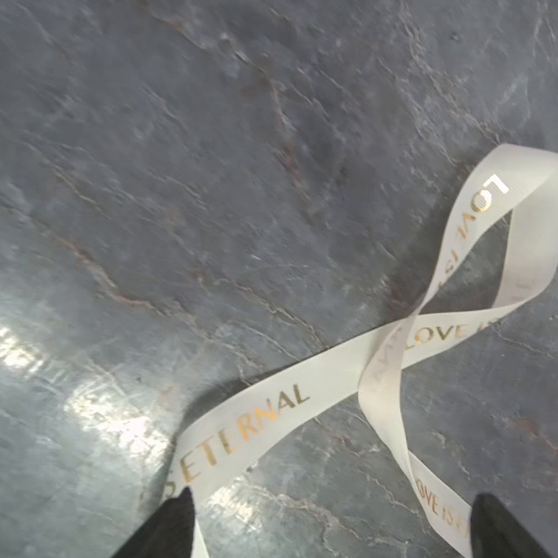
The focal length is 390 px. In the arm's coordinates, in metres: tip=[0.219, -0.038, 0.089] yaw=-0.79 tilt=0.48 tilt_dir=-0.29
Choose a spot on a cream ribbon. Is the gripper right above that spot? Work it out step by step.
Cream ribbon: at (521, 182)
Going straight down, the gripper lands at: (237, 383)
Gap right in the picture ≈ 0.128 m
Gap up in the picture ≈ 0.077 m
Picture right, in the arm's axes = (cos(yaw), sin(yaw)) = (cos(-0.79), sin(-0.79)) = (0.704, -0.710)
Picture up, in the arm's axes = (-sin(yaw), cos(yaw)) = (0.710, 0.704)
Move = gap right × picture right + gap up × picture up = 0.128 × (0.704, -0.710) + 0.077 × (0.710, 0.704) = (0.145, -0.037) m
New position = tip + move = (0.219, -0.038) + (0.145, -0.037) = (0.364, -0.075) m
Distance to move = √(0.145² + (-0.037)²) = 0.150 m
Lined up (within 0.02 m)? 0.150 ≥ 0.02, so no
